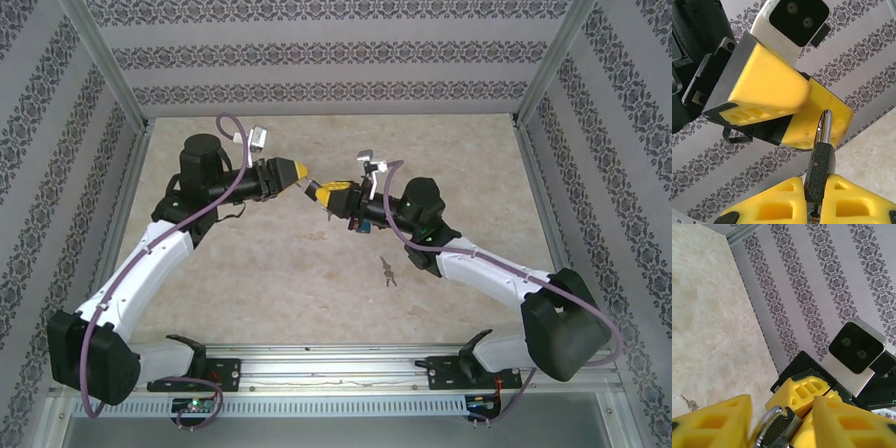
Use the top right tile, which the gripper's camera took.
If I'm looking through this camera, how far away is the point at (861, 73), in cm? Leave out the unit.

70.4

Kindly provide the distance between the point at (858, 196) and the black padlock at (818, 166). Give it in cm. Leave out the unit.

2.3

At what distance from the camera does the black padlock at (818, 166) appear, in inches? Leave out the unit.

3.5

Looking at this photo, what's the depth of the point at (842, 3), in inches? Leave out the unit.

25.3

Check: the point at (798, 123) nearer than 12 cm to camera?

no

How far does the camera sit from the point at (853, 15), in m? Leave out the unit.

0.656

